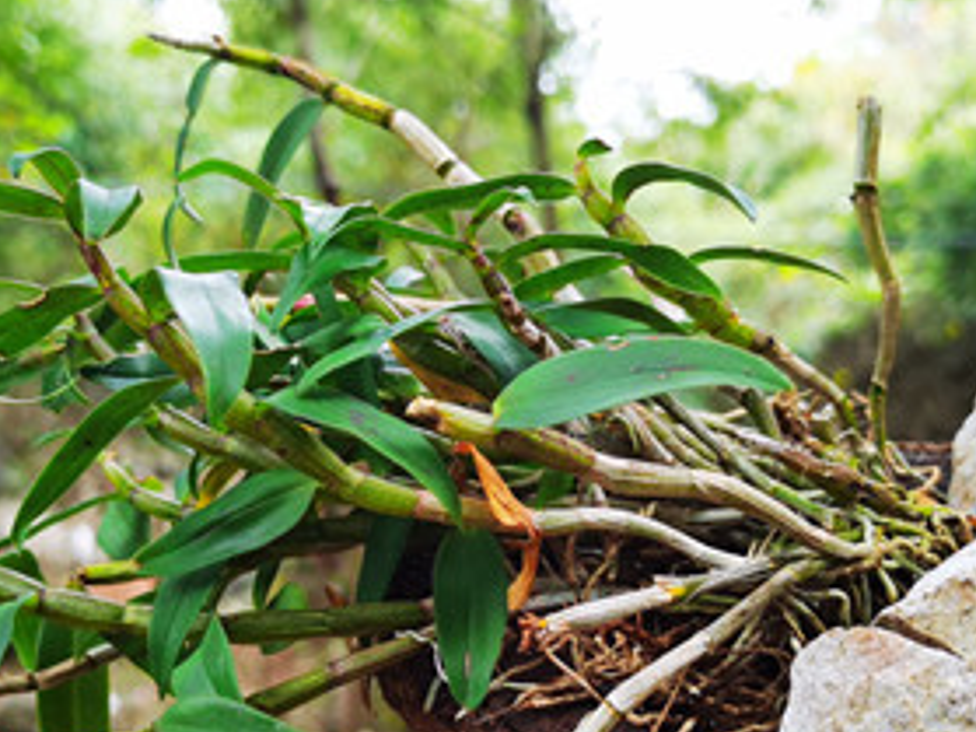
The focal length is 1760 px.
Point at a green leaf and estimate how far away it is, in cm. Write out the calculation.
Position in the image: (624, 380)
Opposite edges: (494, 404), (767, 362)
Size in pixels = √((767 − 494)² + (404 − 362)²) = 276 px
True size ≈ 5.4 cm
Distance = focal length × true size / size in pixels = 1760 × 5.4 / 276 = 34.4 cm
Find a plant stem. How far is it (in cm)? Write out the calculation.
Position in the image: (631, 474)
Opposite edges: (411, 408), (876, 551)
Size in pixels = √((876 − 411)² + (551 − 408)²) = 486 px
True size ≈ 10.5 cm
Distance = focal length × true size / size in pixels = 1760 × 10.5 / 486 = 38.0 cm
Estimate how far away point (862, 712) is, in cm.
35.2
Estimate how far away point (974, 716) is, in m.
0.346
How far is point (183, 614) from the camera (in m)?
0.383
